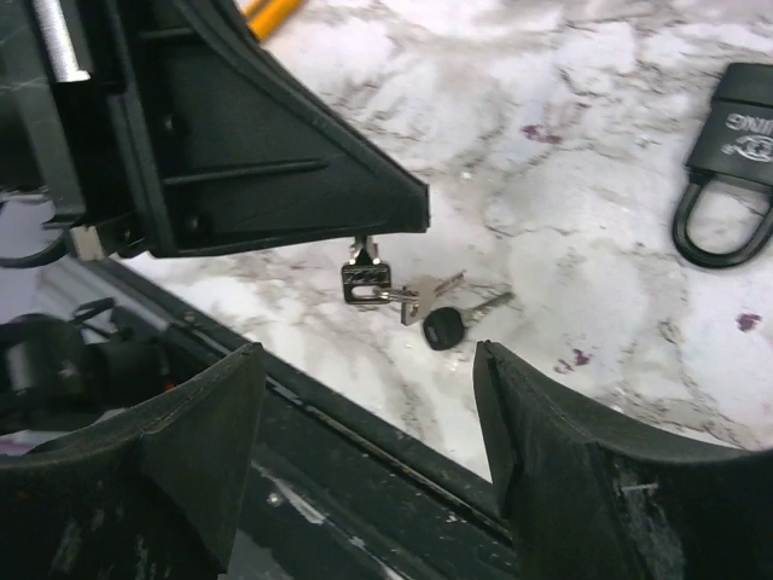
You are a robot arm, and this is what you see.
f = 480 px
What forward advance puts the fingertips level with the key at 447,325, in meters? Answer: Around 0.098 m to go.
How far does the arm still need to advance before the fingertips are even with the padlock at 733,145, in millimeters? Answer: About 103 mm.
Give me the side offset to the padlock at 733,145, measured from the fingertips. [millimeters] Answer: That's 159 mm right.
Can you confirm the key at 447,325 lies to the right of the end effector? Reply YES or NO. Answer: YES
